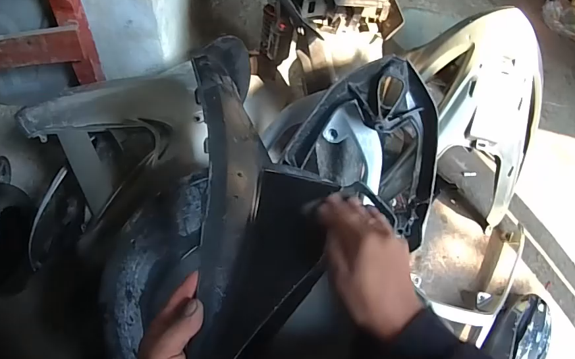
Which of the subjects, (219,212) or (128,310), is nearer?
(219,212)

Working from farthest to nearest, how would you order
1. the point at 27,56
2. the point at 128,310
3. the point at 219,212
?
the point at 27,56
the point at 128,310
the point at 219,212

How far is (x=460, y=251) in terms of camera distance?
926 millimetres

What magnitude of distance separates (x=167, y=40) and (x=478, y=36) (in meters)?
0.680

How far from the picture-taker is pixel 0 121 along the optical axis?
3.017ft

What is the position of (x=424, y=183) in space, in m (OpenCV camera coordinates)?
(0.274, 0.005, 0.780)

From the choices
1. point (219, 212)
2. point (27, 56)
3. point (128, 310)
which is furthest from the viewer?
point (27, 56)

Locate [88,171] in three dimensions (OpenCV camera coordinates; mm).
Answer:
(-342, -19, 642)

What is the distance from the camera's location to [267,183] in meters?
0.437

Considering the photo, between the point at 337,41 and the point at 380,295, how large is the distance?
535mm

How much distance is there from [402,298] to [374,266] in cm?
4.0

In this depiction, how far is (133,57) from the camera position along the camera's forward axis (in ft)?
2.972

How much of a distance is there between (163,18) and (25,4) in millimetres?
330

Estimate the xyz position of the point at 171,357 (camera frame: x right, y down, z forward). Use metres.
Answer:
(-0.087, 0.136, 0.281)

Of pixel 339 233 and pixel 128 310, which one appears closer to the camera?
pixel 339 233

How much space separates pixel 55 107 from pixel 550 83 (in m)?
1.609

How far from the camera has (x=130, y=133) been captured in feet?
2.301

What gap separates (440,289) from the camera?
855 mm

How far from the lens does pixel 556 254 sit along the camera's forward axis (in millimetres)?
939

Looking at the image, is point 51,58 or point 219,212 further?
point 51,58

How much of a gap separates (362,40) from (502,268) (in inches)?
25.40

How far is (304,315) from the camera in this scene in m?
0.580

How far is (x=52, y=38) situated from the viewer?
2.362 ft
